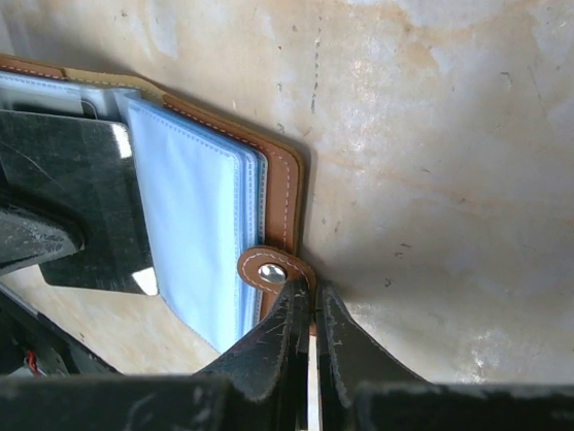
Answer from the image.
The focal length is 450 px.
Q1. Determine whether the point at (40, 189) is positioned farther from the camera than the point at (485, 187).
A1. Yes

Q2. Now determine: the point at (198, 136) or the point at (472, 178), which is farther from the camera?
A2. The point at (198, 136)

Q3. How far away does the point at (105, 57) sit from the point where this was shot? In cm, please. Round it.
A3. Around 17 cm

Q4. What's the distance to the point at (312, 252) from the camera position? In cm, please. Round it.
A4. Around 15 cm

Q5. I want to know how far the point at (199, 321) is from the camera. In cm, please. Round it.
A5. Around 19 cm

